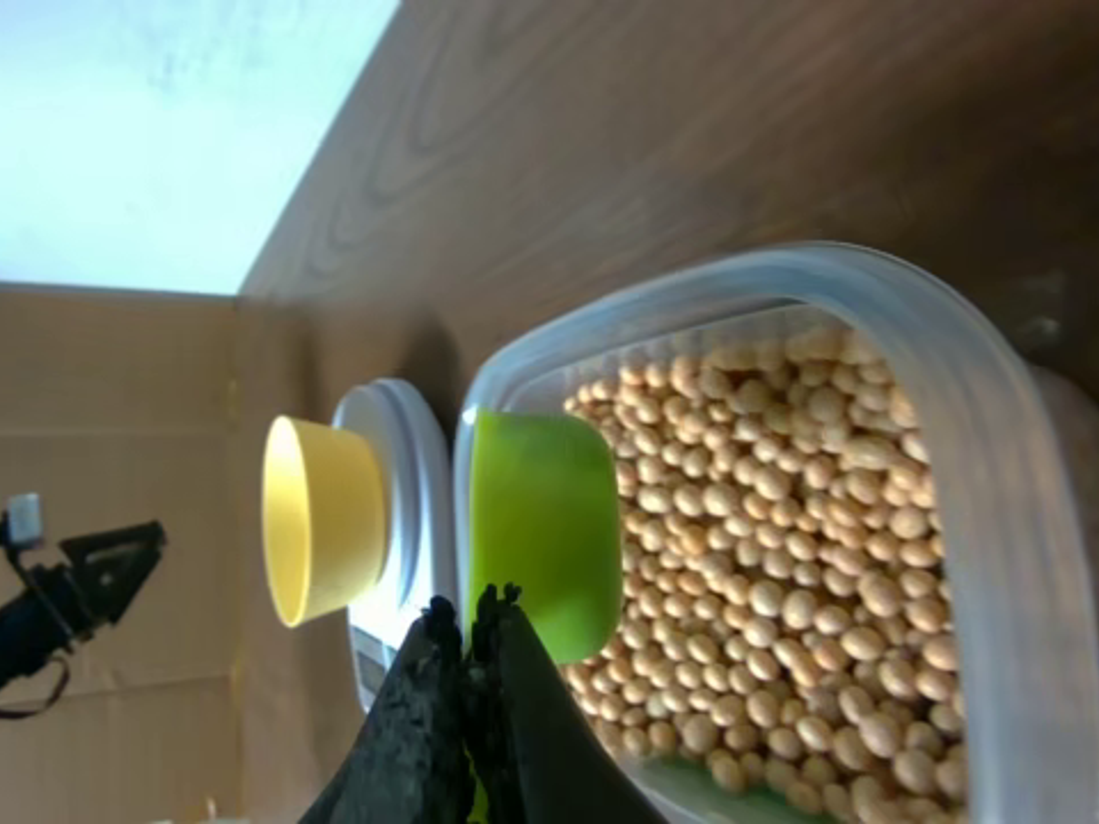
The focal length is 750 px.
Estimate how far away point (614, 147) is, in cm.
28.2
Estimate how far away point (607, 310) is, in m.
0.17
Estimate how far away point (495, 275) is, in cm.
37.2
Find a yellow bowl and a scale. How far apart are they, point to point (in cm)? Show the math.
Yellow bowl: at (326, 525), depth ~ 37.8 cm
Scale: at (381, 413), depth ~ 42.1 cm
Gap in the image plane ~ 6.2 cm
Depth gap = 42.1 - 37.8 = 4.3 cm
Total distance = sqrt(gap in the image plane**2 + depth gap**2) = sqrt(6.2**2 + 4.3**2) = 7.5 cm
